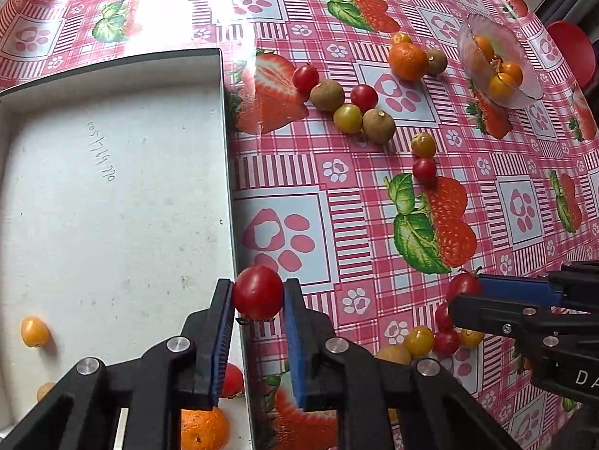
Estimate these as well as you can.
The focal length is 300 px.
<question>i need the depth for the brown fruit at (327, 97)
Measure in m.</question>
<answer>It's 0.205m away.</answer>
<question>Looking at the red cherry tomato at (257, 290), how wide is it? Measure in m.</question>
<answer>About 0.020m.</answer>
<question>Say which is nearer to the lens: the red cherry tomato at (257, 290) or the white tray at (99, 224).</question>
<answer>The red cherry tomato is the nearer one.</answer>
